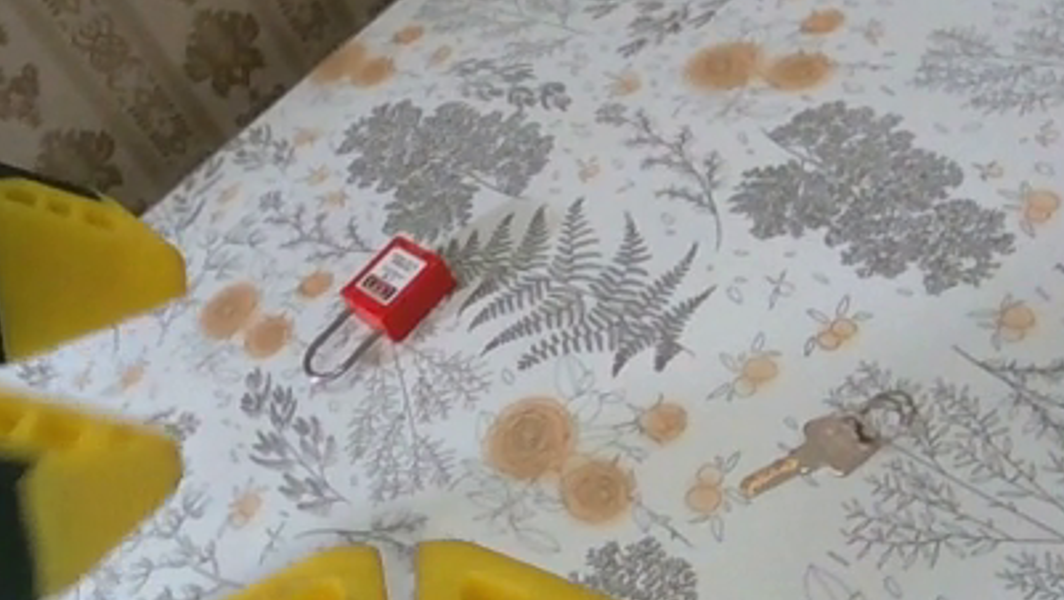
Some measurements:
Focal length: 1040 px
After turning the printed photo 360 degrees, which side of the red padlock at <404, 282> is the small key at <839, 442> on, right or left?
right
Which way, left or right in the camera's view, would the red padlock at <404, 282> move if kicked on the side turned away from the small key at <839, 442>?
right
